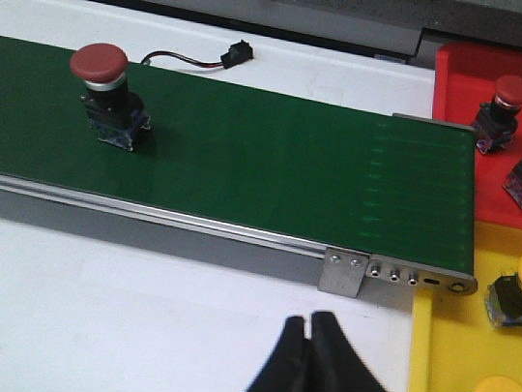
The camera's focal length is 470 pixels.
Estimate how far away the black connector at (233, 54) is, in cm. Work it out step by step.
Actual span ≈ 4.0 cm
Endpoints: (221, 60), (252, 47)
Span in pixels = √((252 - 221)² + (60 - 47)²) = 34 px
Depth = focal length × actual span / span in pixels = 470 × 4.0 / 34 = 55.3 cm
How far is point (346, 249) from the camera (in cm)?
35.3
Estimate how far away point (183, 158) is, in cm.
38.6
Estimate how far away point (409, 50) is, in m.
0.578
